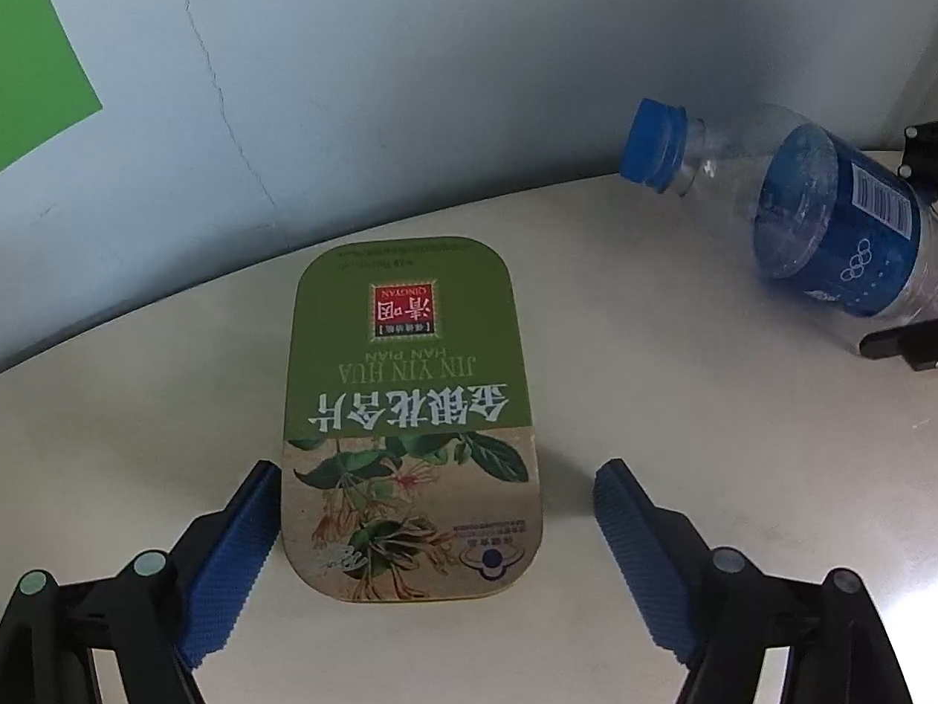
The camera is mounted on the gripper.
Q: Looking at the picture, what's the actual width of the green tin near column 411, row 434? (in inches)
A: 2.4
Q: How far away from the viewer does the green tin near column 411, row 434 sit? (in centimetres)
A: 11.0
